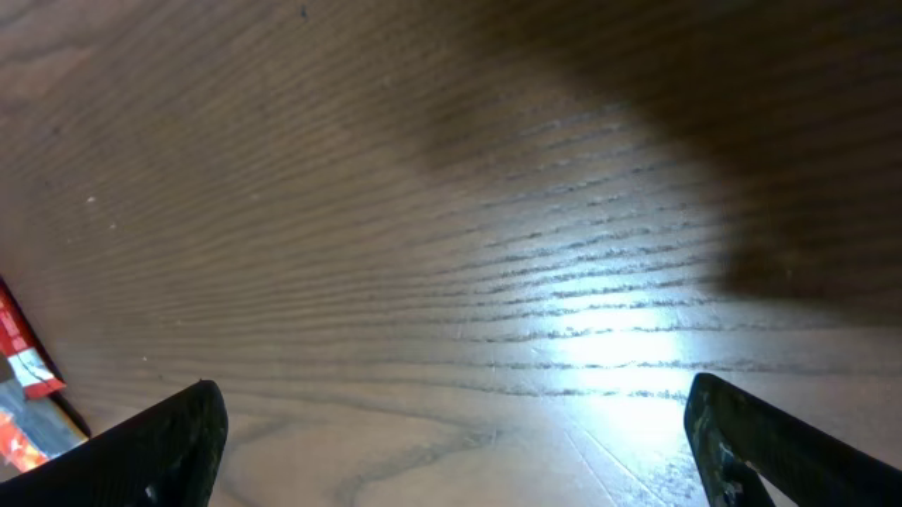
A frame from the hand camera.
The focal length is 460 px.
| the thin red packet located at column 35, row 378 offset from gripper (L/R) | 289 millimetres left. |
